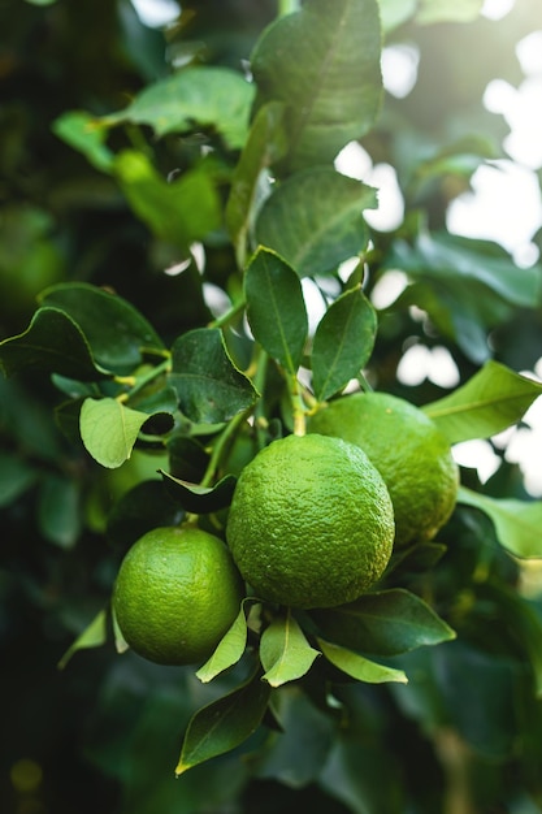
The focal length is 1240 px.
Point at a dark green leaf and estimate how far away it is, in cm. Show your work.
Location: (251, 173)
Endpoints: (239, 267), (274, 102)
Span in pixels = sqrt((274 - 239)^2 + (267 - 102)^2) = 169 px
Real span: about 7.1 cm
Distance = focal length * real span / span in pixels = 1240 * 7.1 / 169 = 52.1 cm
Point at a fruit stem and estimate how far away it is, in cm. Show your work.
Location: (221, 446)
Endpoints: (200, 485), (245, 410)
Span in pixels = sqrt((245 - 200)^2 + (485 - 410)^2) = 87 px
Real span: about 3.2 cm
Distance = focal length * real span / span in pixels = 1240 * 3.2 / 87 = 45.6 cm
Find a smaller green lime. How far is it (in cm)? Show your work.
Location: (399, 458)
Endpoints: (351, 395), (446, 522)
Span in pixels = sqrt((446 - 351)^2 + (522 - 395)^2) = 159 px
Real span: about 5.8 cm
Distance = focal length * real span / span in pixels = 1240 * 5.8 / 159 = 45.2 cm
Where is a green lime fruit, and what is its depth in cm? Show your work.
Location: (311, 523)
Endpoints: (308, 436), (313, 606)
Span in pixels = sqrt((313 - 308)^2 + (606 - 436)^2) = 170 px
Real span: about 5.7 cm
Distance = focal length * real span / span in pixels = 1240 * 5.7 / 170 = 41.6 cm
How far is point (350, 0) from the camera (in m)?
0.498
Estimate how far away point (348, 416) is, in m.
0.460
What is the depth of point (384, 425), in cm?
45.4
